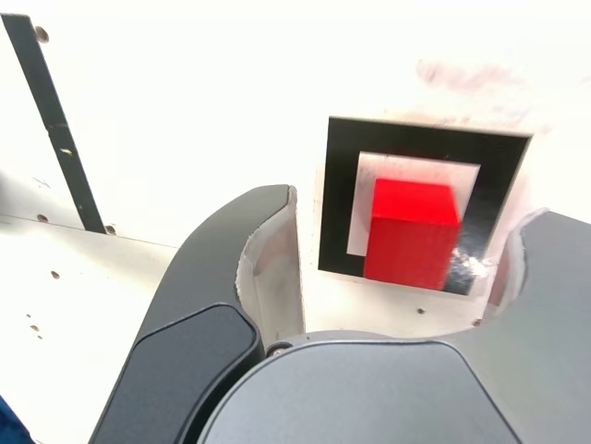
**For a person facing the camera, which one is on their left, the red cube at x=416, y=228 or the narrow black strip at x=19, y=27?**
the red cube

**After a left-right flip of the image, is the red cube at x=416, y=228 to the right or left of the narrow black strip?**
left

